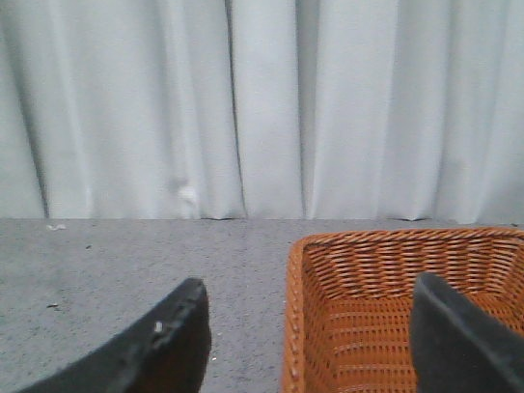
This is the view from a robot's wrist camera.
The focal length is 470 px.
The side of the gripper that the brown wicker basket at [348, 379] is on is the right.
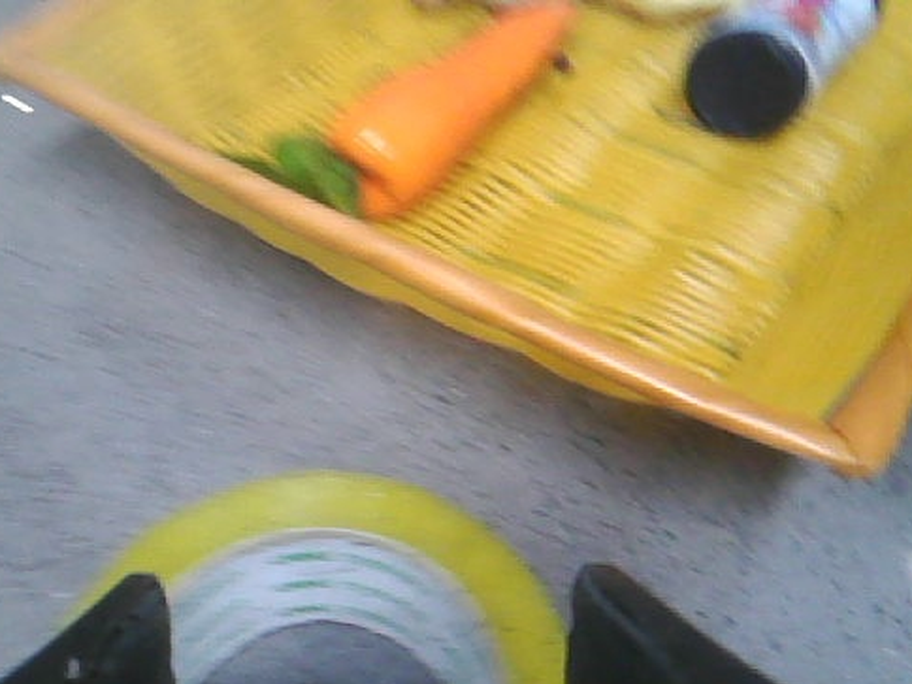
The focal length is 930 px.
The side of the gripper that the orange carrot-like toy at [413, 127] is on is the right.
